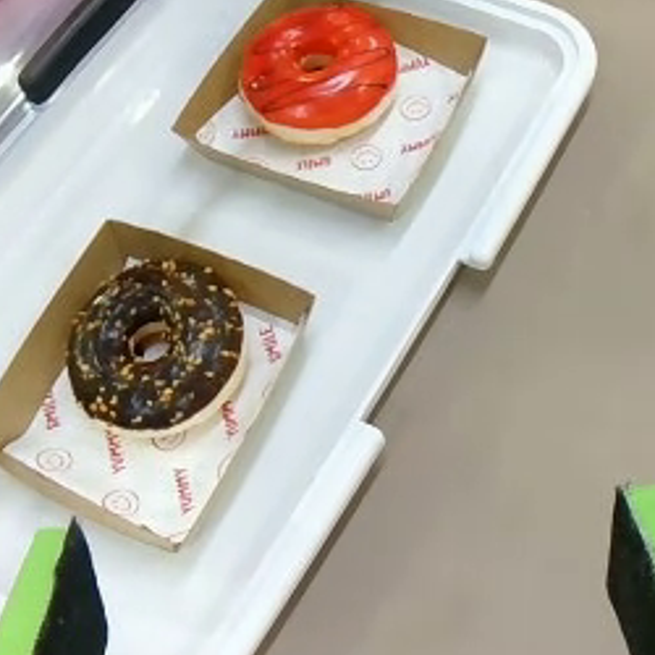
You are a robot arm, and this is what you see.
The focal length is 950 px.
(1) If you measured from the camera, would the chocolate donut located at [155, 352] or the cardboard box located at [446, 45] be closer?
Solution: the chocolate donut
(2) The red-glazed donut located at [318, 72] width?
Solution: 3.5 in
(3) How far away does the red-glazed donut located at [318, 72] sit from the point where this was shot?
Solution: 21.1 in
